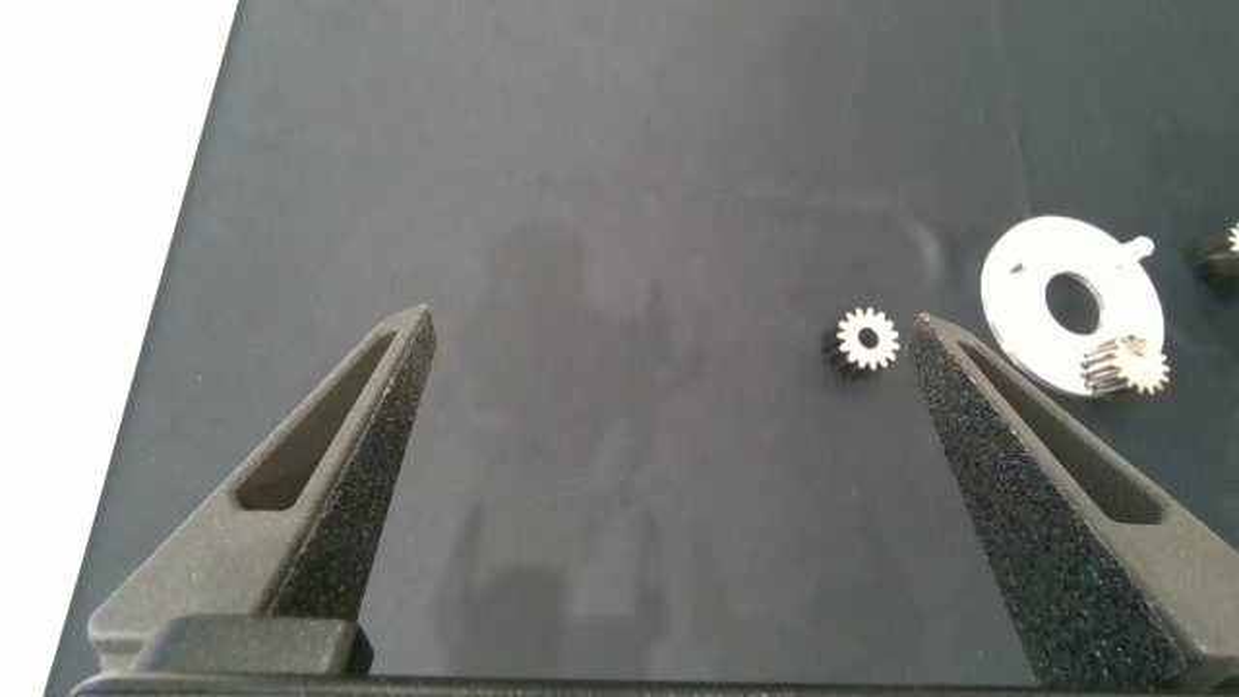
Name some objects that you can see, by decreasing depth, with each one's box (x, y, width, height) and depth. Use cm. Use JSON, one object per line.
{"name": "small white gear", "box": [1082, 335, 87, 60], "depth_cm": 41.6}
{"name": "small white gear", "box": [823, 308, 77, 64], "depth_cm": 41.5}

